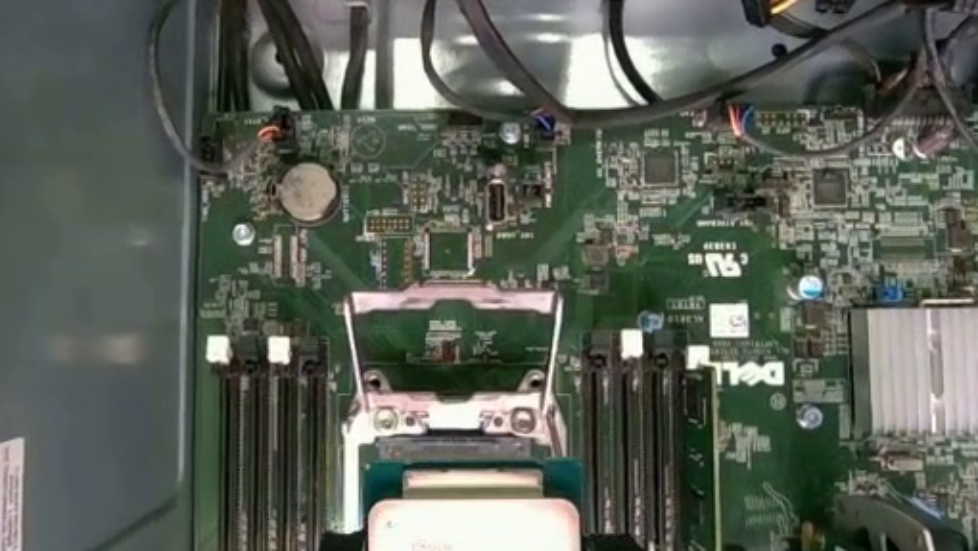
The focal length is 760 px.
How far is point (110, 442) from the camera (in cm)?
20.7
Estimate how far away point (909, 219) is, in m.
0.259
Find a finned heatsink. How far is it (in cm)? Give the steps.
Pixel: (927, 371)
Edges: (928, 308), (928, 434)
Size in pixels = 434 - 308 = 126 px
Actual size ≈ 4.1 cm
Depth = focal length · actual size / size in pixels = 760 · 4.1 / 126 = 24.7 cm
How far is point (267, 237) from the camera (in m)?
0.268
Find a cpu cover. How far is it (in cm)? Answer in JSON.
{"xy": [457, 413], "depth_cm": 25.4}
